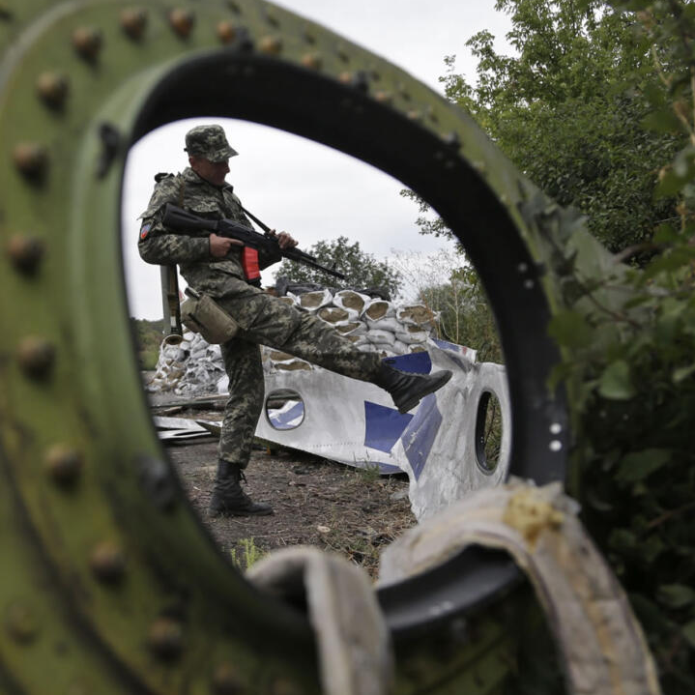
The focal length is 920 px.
How far does the camera sit from the black combat boot at (408, 385)? Round it.
Answer: It's roughly 3.9 m from the lens.
At what distance from the camera does the assault rifle at (240, 233) appear? Round it.
Answer: 4.3 m, roughly.
What's the depth of the soldier in camouflage uniform in this frame? Round it.
Answer: Approximately 4.0 m.
Ranking the point at (43, 543) and the point at (273, 54) by distance from the camera, which comes out farther?
Answer: The point at (273, 54) is farther.
How far would I have to move to get from the assault rifle at (240, 233) to the soldier in camouflage uniform at (248, 310) in a straight line? Round it.
Answer: Best guess: 0.5 m.
Camera distance of the point at (59, 101)? Round it.
Answer: The camera is 1.4 m from the point at (59, 101).
how far apart the point at (273, 54) and the black combat boot at (408, 385)
Round it.
Answer: Around 2.5 m.
distance camera the point at (584, 563)
Round it.
Answer: Somewhere near 1.5 m.
